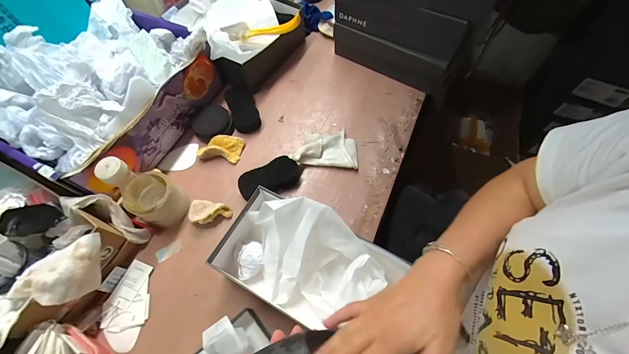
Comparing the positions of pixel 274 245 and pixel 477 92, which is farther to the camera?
pixel 477 92

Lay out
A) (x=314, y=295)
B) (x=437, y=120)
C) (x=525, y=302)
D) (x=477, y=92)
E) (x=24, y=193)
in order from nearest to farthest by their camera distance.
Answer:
(x=525, y=302)
(x=314, y=295)
(x=24, y=193)
(x=437, y=120)
(x=477, y=92)

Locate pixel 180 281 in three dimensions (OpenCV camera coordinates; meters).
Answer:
(-0.247, 0.192, 0.509)

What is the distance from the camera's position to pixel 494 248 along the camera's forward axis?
31.7 centimetres

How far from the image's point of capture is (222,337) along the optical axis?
407 millimetres

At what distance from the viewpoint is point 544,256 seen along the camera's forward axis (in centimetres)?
23.8

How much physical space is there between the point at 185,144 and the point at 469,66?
1.018 metres

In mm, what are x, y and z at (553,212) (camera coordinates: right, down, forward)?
(229, 34, 265)

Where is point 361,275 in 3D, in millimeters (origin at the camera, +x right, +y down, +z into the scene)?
(80, 166, 466)

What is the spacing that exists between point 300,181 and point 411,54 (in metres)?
0.379

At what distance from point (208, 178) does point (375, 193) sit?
1.193 ft

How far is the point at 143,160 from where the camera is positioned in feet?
1.871

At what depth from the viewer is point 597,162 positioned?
0.238 m

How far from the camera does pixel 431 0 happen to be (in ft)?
1.748

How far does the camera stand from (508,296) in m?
0.257

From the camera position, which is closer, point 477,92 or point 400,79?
point 400,79

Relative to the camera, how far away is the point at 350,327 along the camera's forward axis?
0.953ft

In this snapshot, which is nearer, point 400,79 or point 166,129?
point 166,129

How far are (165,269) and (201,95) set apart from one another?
38.8 centimetres

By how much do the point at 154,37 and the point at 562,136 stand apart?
2.407 feet

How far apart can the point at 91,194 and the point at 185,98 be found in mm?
261

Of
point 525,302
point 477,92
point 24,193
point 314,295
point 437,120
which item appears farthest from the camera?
point 477,92

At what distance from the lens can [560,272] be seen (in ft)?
0.739
